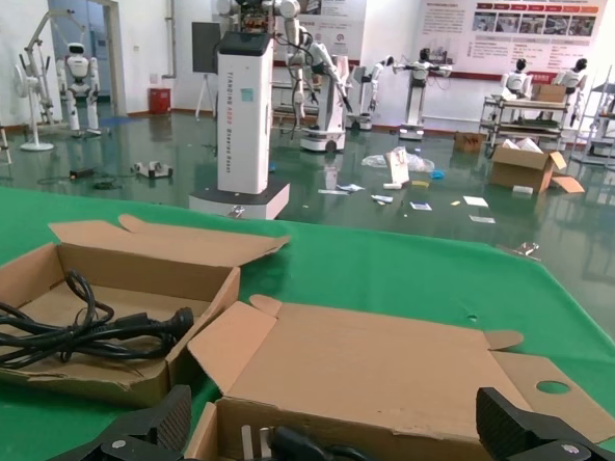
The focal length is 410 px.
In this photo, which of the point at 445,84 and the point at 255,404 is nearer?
the point at 255,404

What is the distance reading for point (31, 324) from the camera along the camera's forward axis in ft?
1.224

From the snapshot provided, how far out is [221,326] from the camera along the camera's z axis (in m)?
0.373

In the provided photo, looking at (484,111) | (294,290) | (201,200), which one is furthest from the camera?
(484,111)

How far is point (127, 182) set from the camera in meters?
3.837

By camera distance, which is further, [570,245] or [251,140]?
[570,245]

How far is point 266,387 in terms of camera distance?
1.020ft

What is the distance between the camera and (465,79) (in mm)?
6350

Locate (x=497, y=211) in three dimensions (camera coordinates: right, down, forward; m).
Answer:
(1.702, -0.173, 3.660)

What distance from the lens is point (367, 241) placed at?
73.3 centimetres

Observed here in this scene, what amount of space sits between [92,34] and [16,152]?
251.0 cm

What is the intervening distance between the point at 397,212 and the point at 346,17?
4394 mm

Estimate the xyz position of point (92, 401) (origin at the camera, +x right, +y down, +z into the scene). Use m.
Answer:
(-0.182, 0.145, 0.340)

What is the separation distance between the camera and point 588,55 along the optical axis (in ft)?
19.361

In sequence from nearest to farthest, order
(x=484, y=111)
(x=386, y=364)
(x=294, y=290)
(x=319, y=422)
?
(x=319, y=422)
(x=386, y=364)
(x=294, y=290)
(x=484, y=111)

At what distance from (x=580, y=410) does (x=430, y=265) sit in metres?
0.318

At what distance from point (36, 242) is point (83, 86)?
582.9 centimetres

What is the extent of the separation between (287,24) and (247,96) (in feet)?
1.837

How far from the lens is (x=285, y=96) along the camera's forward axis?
6023 mm

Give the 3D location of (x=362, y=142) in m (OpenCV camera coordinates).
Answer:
(0.855, -1.379, 6.399)

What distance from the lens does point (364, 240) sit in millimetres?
737

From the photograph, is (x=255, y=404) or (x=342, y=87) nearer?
(x=255, y=404)

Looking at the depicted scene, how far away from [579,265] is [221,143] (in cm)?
245.6
